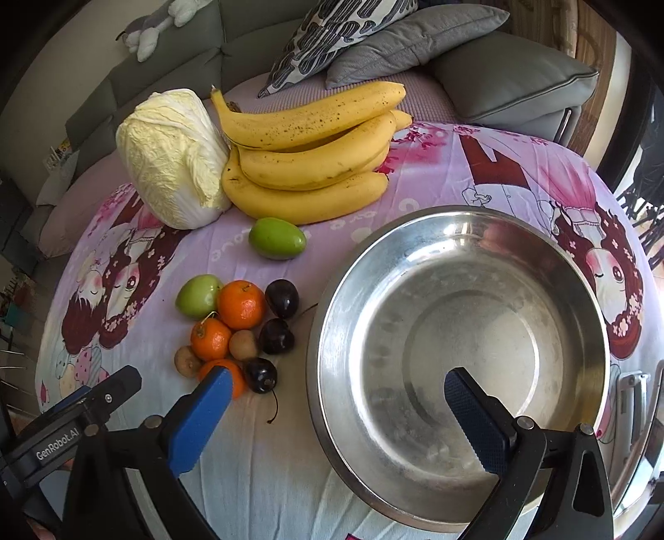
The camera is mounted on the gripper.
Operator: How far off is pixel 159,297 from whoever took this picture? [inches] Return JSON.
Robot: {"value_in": 9.4}
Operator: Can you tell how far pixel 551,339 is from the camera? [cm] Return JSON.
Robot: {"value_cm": 15.4}
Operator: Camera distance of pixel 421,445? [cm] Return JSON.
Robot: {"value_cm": 14.6}
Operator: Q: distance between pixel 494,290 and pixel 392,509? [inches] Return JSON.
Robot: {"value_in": 7.1}
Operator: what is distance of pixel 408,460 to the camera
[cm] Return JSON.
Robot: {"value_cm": 14.2}
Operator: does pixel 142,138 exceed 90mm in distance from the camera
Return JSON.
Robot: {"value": true}
